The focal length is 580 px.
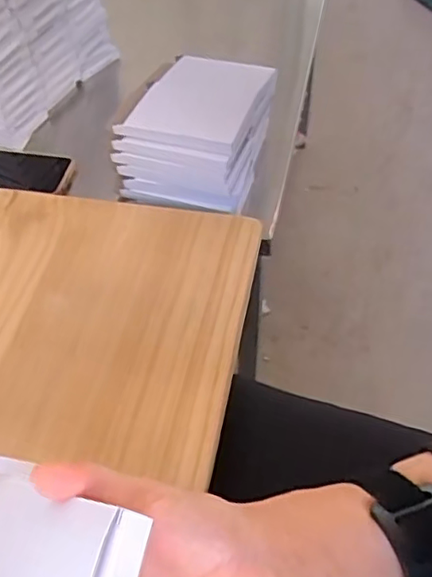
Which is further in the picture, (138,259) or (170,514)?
(138,259)

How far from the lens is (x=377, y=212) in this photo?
136.7 centimetres

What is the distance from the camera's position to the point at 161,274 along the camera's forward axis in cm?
58.1

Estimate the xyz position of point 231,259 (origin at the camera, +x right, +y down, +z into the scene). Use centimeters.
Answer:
(1.5, -3.0, 58.8)

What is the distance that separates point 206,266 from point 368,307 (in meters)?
0.717

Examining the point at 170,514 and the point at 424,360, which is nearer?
the point at 170,514

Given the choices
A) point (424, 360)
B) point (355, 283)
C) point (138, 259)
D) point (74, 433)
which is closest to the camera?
point (74, 433)

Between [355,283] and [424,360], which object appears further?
[355,283]

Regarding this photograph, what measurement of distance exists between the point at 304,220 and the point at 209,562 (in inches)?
45.87

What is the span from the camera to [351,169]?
4.680 feet

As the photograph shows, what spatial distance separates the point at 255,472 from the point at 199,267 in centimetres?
19.7

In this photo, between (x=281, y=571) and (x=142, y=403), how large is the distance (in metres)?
0.263

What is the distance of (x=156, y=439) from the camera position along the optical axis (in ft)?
1.604

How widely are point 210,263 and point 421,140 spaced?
1111 mm

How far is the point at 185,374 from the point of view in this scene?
0.518 metres

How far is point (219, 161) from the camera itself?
61.0 centimetres

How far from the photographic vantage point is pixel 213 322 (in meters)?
0.540

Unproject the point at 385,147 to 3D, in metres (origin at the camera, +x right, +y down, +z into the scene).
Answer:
(0.423, -0.356, 1.467)

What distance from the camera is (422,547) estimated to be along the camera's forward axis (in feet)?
0.856

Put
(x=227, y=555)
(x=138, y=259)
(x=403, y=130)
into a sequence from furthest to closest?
(x=403, y=130)
(x=138, y=259)
(x=227, y=555)

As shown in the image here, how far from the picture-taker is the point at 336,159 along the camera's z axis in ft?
4.780

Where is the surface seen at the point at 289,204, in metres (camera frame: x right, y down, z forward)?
(0.177, -0.204, 1.408)
